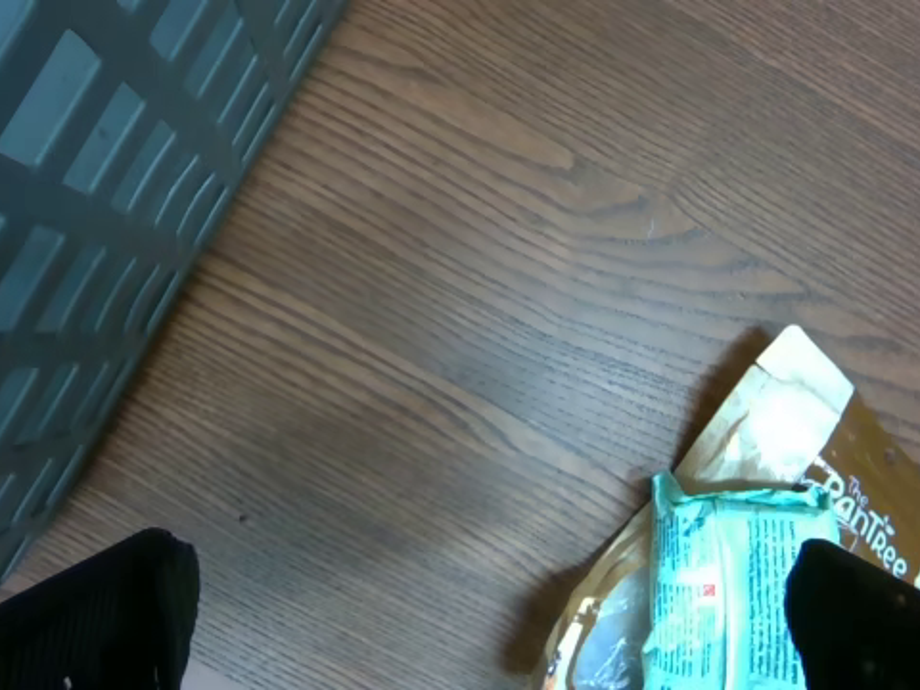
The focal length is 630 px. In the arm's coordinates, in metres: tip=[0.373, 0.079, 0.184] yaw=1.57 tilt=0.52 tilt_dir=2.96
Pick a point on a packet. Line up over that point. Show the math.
Packet: at (794, 432)
Spot straight below the gripper: (441, 441)
Gap right in the image ≈ 0.150 m
Gap up in the image ≈ 0.007 m
Image right, in the arm's axes = (cos(yaw), sin(yaw)) = (cos(1.57), sin(1.57)) = (0.001, 1.000)
Image up, in the arm's axes = (-sin(yaw), cos(yaw)) = (-1.000, 0.001)
Move = gap right · image right + gap up · image up = 0.150 · (0.001, 1.000) + 0.007 · (-1.000, 0.001) = (-0.007, 0.150) m
Goal = tip + move = (0.373, 0.079) + (-0.007, 0.150) = (0.366, 0.229) m
Length of the move = √((-0.007)² + 0.150²) = 0.150 m
Lined up already (within 0.02 m)? 0.150 ≥ 0.02, so no
